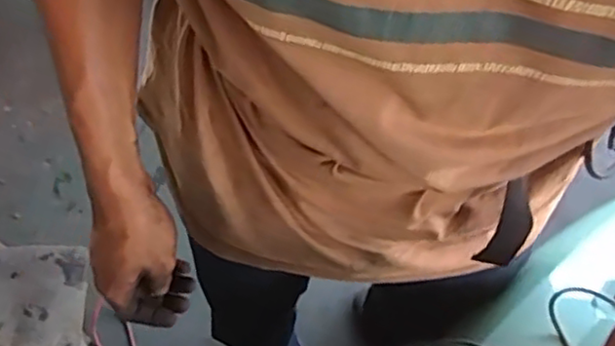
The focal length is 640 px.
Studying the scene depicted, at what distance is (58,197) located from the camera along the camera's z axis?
4.758 feet

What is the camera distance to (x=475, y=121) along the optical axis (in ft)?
1.06

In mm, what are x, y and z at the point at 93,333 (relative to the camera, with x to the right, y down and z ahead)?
(-453, 338, 1285)

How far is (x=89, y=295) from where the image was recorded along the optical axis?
133.1 cm

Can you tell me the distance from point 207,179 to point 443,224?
17.4 cm

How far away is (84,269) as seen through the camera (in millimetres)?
1361

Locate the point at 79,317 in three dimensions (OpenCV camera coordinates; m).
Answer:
(-0.489, 0.307, 1.304)

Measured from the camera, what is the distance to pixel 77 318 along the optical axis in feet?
4.28

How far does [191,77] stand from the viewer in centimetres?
44.2

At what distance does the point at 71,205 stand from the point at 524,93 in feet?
4.33

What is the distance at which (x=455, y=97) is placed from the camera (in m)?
0.31

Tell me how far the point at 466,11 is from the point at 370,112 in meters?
0.07

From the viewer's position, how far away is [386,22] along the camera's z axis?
0.886 ft

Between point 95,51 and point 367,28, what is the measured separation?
221 mm

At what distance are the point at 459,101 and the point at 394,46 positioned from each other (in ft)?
0.17

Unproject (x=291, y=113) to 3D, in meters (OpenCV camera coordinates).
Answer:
(-0.010, -0.031, 0.355)

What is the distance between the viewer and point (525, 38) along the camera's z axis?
27.8cm
